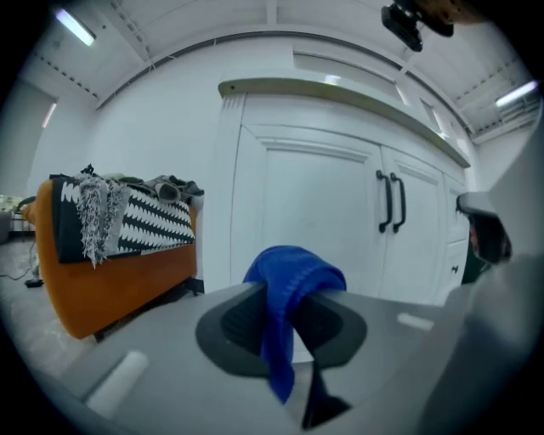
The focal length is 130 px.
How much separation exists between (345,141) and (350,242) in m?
0.19

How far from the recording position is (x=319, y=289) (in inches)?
3.47

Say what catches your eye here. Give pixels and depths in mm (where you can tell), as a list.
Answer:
- blue cloth (288, 292): 82 mm
- orange seat (110, 272)

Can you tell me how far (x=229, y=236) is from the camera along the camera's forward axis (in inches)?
7.86

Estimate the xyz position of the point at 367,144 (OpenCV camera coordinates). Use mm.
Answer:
(192, -151, 208)

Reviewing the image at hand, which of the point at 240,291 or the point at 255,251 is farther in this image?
the point at 255,251

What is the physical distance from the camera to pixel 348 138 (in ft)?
0.68

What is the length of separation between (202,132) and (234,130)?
31.30 inches

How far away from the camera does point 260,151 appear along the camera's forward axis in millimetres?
205

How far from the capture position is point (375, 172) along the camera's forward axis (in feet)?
0.68

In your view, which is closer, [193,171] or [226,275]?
[226,275]

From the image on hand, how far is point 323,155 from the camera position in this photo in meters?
0.21

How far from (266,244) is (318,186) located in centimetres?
13.0

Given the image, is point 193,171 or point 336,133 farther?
point 193,171

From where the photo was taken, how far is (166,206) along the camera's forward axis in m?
0.41

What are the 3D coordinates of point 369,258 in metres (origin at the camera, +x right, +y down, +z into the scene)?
(0.179, 0.079, 0.202)

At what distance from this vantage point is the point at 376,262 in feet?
0.66

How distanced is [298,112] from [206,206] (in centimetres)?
24.7
